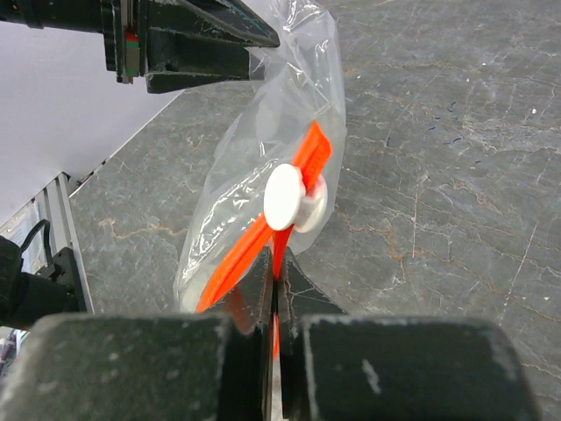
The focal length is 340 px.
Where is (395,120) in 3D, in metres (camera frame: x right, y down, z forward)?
(0.122, -0.097, 0.362)

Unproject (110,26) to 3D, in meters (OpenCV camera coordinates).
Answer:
(-0.095, -0.104, 0.190)

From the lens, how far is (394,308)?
0.889ft

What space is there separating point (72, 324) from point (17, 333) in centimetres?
56.7

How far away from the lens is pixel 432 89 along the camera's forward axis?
361mm

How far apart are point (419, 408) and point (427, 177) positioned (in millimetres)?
314

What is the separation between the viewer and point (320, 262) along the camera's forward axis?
319 millimetres

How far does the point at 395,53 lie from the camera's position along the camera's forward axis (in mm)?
412

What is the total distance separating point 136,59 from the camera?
200mm

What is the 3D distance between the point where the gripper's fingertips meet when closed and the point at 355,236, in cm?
18.2

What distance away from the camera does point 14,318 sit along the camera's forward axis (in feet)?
1.21

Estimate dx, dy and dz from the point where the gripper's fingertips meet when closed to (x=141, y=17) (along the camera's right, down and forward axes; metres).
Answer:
(-0.071, -0.118, 0.028)

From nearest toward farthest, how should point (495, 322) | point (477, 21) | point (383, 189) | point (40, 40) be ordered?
point (495, 322) < point (383, 189) < point (477, 21) < point (40, 40)

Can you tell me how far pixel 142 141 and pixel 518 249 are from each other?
0.54 metres

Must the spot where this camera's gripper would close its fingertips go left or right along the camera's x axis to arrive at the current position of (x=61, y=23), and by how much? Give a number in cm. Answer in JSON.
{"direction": "left", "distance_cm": 12.1}

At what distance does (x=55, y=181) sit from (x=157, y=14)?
1.930 ft

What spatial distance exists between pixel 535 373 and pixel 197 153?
0.43m

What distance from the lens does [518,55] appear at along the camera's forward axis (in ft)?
1.10

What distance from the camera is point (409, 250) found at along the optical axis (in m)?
0.29

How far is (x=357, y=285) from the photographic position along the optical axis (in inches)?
11.53

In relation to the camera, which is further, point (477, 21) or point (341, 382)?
point (477, 21)

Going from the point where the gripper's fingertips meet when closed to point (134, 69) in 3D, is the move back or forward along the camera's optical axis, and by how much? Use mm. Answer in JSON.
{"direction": "forward", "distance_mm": 57}

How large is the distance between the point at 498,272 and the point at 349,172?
0.531 ft

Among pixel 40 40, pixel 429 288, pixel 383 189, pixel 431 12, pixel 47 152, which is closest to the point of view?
pixel 429 288

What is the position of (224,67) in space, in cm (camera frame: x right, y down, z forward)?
(-3.7, -9.6, 22.6)

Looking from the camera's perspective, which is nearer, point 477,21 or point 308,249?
point 308,249

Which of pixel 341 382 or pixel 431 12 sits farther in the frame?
pixel 431 12
